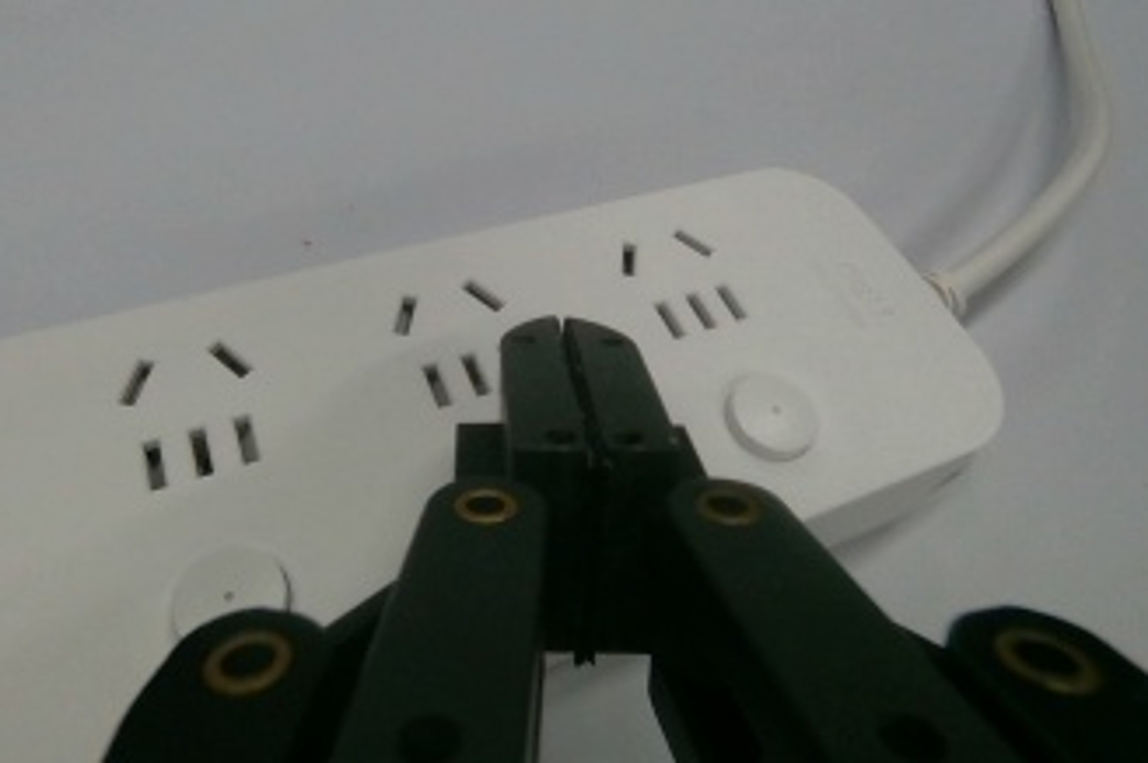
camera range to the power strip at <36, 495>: 10.2 cm
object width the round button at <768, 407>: 1.4 cm
